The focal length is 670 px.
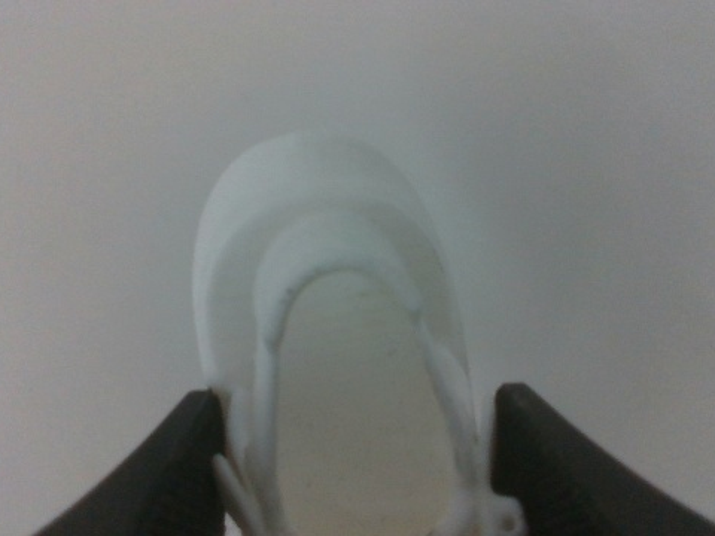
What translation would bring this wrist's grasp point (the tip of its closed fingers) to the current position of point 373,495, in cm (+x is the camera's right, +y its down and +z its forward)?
(0.1, 1.6, 1.5)

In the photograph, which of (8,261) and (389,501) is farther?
(8,261)

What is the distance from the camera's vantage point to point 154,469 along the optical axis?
0.291 ft

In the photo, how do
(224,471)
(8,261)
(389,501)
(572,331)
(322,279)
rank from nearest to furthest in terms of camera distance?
(224,471)
(389,501)
(322,279)
(8,261)
(572,331)

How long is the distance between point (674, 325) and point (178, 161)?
0.167 meters

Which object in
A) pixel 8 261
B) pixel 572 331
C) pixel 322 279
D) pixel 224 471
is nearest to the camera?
pixel 224 471

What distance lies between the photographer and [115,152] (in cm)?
19.6

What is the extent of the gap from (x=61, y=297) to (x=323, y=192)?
3.31 inches

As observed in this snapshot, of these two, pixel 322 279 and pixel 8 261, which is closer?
pixel 322 279

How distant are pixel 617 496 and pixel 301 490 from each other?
2.76 inches

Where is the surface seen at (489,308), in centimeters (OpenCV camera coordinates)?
(4.4, 1.4, 22.5)

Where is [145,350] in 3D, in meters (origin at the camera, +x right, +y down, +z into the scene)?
(-0.066, 0.026, 0.210)

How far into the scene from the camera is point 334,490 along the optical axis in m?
0.134

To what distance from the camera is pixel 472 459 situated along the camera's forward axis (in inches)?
6.82

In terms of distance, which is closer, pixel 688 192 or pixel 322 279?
pixel 322 279

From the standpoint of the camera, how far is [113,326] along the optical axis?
0.206 meters

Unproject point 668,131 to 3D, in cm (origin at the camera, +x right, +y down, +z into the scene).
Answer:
(9.8, -4.3, 21.6)

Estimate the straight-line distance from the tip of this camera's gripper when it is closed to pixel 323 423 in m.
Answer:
0.021

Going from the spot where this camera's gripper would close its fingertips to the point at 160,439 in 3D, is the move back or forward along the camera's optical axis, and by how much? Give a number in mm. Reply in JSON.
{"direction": "back", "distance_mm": 22}

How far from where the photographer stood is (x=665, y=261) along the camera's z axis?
22.1 cm

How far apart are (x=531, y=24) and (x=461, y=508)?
5.56 inches

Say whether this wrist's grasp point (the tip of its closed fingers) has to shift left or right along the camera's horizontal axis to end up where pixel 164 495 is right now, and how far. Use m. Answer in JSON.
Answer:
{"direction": "left", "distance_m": 0.026}

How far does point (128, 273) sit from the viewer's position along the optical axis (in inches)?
8.07

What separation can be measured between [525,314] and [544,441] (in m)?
0.134

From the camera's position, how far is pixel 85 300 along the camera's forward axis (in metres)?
0.202

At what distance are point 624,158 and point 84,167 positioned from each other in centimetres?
16.5

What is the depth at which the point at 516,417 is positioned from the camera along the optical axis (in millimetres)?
102
